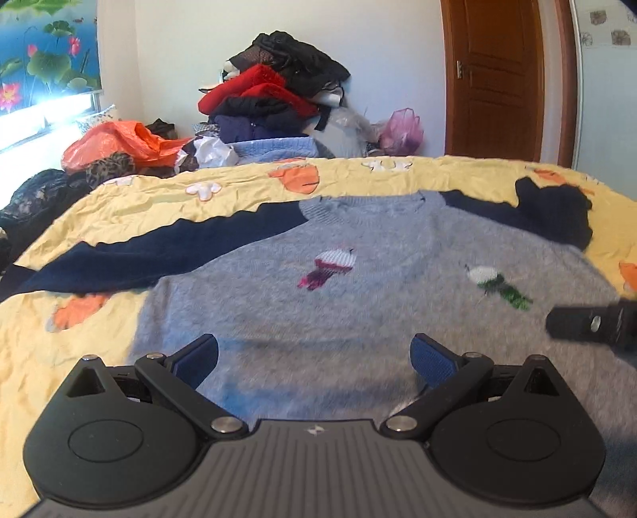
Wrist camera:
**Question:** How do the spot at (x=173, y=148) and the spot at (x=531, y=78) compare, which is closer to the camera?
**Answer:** The spot at (x=173, y=148).

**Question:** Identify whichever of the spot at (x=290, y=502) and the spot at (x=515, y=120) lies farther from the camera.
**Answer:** The spot at (x=515, y=120).

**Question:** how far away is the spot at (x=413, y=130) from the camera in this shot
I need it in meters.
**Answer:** 1.9 m.

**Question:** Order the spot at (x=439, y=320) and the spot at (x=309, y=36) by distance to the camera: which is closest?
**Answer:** The spot at (x=439, y=320).

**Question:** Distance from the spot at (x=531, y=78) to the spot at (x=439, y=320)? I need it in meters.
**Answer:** 2.7 m.

